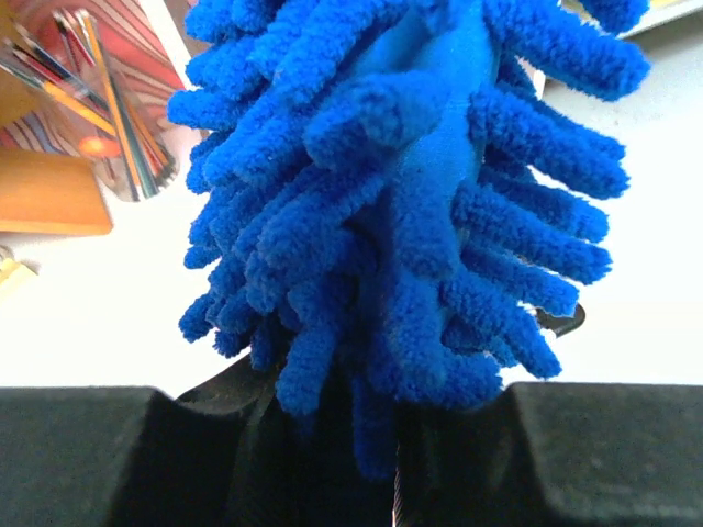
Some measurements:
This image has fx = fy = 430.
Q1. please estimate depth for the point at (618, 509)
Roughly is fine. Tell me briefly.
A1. About 0.03 m.

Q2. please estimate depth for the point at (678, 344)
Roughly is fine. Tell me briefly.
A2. About 0.30 m.

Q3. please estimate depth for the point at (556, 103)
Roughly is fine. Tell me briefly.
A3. About 0.47 m.

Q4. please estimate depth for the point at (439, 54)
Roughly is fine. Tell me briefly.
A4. About 0.07 m.

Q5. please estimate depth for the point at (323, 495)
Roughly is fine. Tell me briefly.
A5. About 0.09 m.

